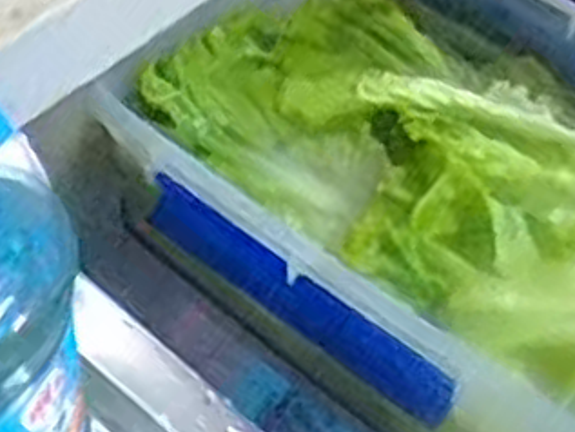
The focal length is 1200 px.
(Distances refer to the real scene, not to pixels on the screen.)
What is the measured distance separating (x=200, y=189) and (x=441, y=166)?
120 millimetres

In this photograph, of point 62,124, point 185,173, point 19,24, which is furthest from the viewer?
point 62,124

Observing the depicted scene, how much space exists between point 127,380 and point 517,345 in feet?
0.581

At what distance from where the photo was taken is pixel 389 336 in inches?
19.74

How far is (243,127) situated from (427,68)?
4.18 inches

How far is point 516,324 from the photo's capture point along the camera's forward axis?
20.41 inches

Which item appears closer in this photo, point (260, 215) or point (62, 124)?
point (260, 215)

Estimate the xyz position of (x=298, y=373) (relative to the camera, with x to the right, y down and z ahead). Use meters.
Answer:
(0.005, 0.077, 0.596)

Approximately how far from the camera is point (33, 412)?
0.422m

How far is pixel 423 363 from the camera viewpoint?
50.1cm

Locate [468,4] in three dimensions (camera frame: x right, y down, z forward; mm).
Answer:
(97, -114, 657)

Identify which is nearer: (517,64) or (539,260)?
(539,260)

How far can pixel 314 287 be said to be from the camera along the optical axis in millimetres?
514

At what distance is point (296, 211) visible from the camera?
1.879 ft

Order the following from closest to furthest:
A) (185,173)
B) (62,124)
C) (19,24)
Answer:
(19,24) < (185,173) < (62,124)

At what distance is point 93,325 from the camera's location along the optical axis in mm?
579

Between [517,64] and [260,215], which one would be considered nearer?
[260,215]

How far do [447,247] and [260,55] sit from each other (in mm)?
160

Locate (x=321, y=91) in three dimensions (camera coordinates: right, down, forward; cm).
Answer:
(1.7, -6.4, 61.8)

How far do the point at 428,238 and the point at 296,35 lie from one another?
0.154m

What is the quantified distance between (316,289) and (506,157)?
0.127 meters

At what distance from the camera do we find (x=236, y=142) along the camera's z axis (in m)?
0.601

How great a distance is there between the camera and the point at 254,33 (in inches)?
25.41
